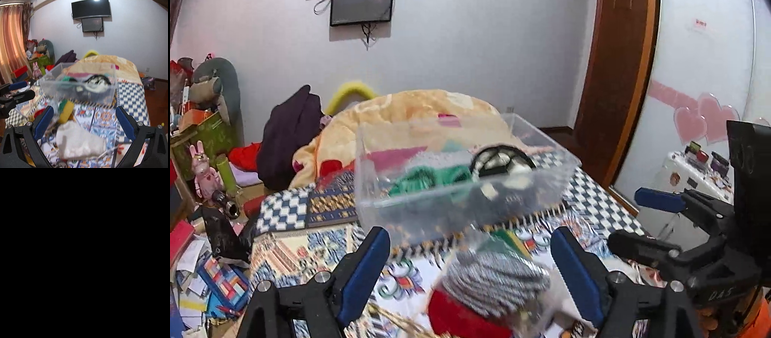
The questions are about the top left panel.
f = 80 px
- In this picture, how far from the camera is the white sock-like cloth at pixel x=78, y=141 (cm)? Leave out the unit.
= 12.8
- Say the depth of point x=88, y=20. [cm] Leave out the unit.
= 113.7
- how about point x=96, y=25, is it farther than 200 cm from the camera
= No.
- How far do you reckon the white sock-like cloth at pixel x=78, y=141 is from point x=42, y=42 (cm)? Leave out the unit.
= 207.0
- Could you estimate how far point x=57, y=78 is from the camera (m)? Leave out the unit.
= 0.363
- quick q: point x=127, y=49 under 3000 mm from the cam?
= Yes.
